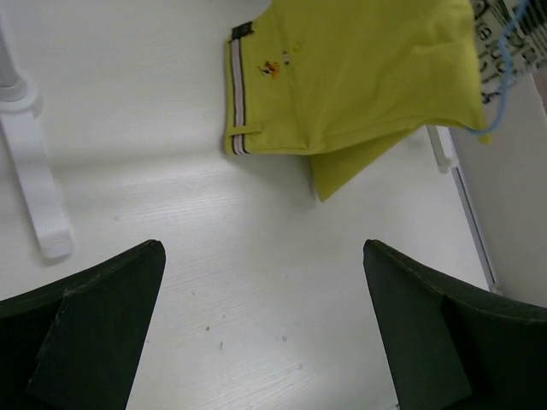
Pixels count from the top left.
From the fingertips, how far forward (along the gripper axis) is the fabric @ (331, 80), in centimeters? 28.1 cm.
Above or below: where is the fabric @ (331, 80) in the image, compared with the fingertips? Above.
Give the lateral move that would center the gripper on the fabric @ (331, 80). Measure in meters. 0.071 m right.
